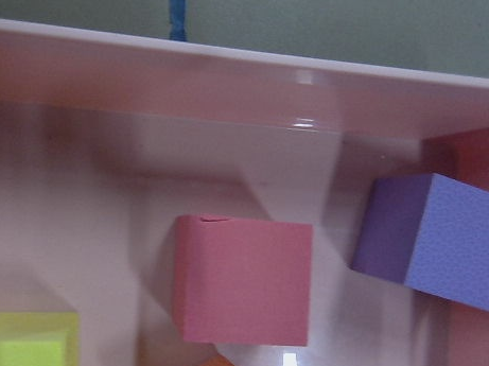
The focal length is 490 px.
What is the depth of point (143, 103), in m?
0.273
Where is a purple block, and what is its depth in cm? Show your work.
Location: (444, 238)
Edge pixels: (426, 292), (459, 181)
Size in the image = sqrt((459 - 426)^2 + (292 - 181)^2) = 116 px
True size ≈ 6.1 cm
Distance = focal length * true size / size in the image = 490 * 6.1 / 116 = 25.8 cm
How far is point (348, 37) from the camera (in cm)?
31.4
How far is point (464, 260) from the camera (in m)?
0.260
